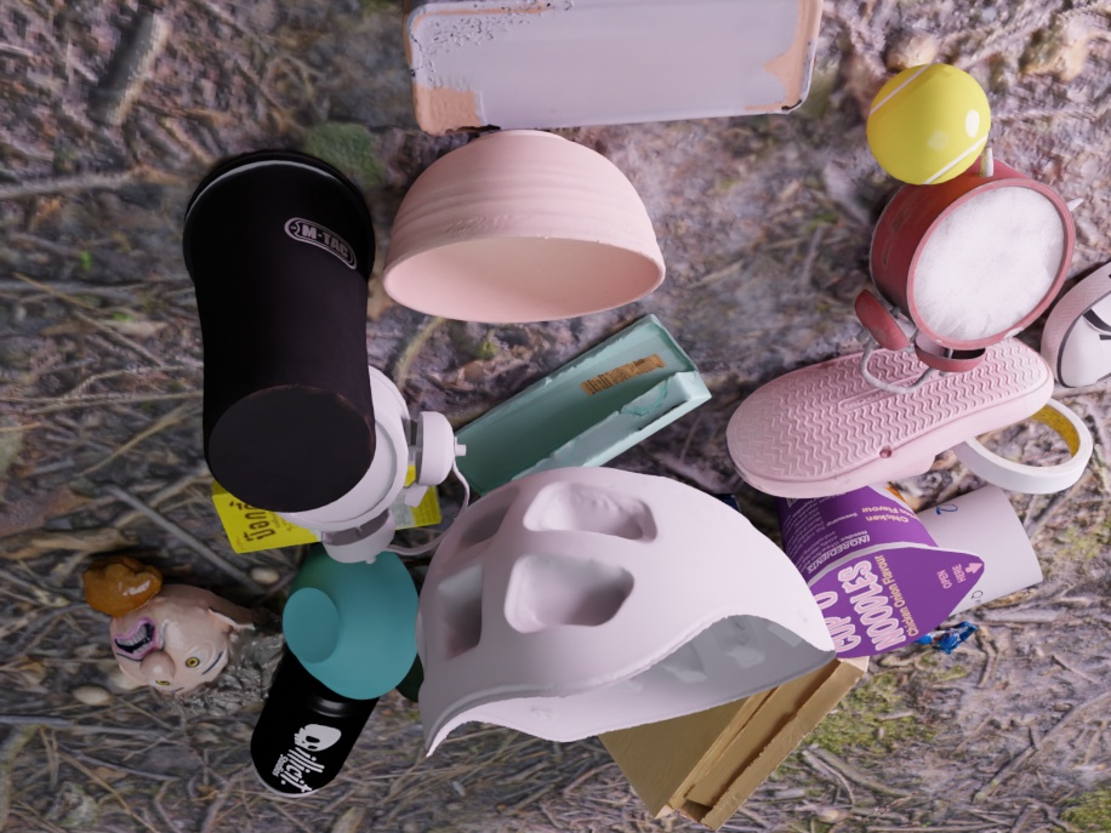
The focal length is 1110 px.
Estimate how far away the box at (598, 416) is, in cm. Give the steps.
Opposite edges: (470, 483), (685, 351)
Physical size across the view ≈ 17.2 cm
Size in the image = √((685 - 470)² + (483 - 351)²) = 252 px
Depth = focal length · physical size / size in the image = 1110 · 17.2 / 252 = 75.8 cm
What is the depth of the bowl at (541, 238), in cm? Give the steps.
Opposite edges: (385, 259), (664, 259)
Physical size across the view ≈ 15.1 cm
Size in the image = 664 - 385 = 279 px
Depth = focal length · physical size / size in the image = 1110 · 15.1 / 279 = 60.1 cm
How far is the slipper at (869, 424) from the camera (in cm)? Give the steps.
Opposite edges: (729, 453), (1050, 375)
Physical size across the view ≈ 22.3 cm
Size in the image = √((1050 - 729)² + (453 - 375)²) = 330 px
Depth = focal length · physical size / size in the image = 1110 · 22.3 / 330 = 75.0 cm
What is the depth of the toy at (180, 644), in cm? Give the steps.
Opposite edges: (82, 583), (275, 667)
Physical size across the view ≈ 15.7 cm
Size in the image = √((275 - 82)² + (667 - 583)²) = 210 px
Depth = focal length · physical size / size in the image = 1110 · 15.7 / 210 = 83.0 cm
